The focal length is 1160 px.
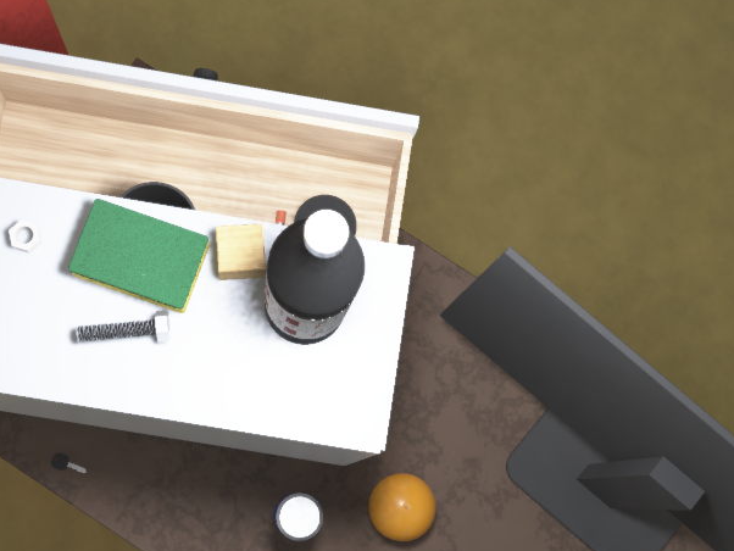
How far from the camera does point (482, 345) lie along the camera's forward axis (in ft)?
4.510

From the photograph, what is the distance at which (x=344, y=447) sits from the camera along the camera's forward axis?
1064 mm

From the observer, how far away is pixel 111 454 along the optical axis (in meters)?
1.425

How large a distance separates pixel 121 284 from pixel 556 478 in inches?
26.53

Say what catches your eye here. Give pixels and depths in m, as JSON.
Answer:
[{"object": "monitor", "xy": [637, 441], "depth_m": 1.242}, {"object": "bolt", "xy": [128, 329], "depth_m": 1.045}, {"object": "nut", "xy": [23, 227], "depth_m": 1.061}, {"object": "cube", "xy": [240, 251], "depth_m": 1.044}]

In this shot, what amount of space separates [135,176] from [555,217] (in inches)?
55.26

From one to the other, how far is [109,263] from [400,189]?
296 mm

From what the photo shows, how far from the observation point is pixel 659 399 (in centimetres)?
107.6

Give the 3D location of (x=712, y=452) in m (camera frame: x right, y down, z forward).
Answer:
(0.322, 0.165, 1.093)

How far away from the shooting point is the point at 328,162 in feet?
4.080

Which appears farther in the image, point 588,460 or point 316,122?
point 588,460

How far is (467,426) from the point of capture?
1.477 m

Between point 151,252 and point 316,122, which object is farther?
point 316,122

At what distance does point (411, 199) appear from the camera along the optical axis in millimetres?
2444

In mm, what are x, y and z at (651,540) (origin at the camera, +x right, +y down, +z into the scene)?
(356, 332, 1463)

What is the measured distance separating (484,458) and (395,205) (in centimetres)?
46.0

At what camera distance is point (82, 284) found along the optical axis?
1.066 m

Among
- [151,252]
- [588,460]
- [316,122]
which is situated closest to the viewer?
[151,252]
